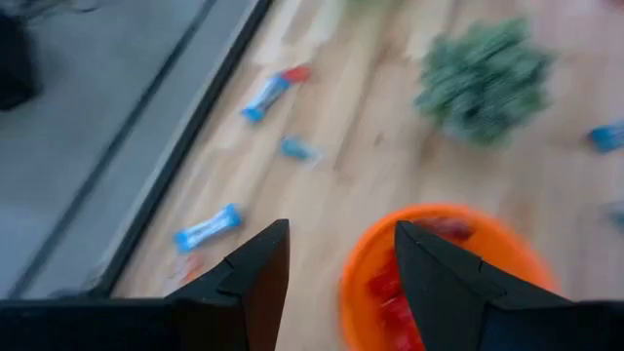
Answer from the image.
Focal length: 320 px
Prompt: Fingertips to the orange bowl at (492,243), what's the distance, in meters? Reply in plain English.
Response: Straight-line range from the fingertips to the orange bowl: 0.224 meters.

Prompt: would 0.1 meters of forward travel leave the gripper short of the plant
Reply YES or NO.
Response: YES.

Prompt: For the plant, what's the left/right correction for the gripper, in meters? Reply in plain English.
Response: Seen from the wrist camera, the plant is offset from the fingertips by 0.167 meters right.

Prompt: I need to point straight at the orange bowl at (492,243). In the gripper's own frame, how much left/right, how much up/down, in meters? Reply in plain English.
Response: To center the orange bowl at (492,243) on the tool axis, the gripper moves 0.145 meters right and 0.092 meters down.

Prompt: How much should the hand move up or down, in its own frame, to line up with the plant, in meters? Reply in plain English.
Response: In the tool frame, the up-or-down offset from the tool line to the plant is 0.044 meters up.

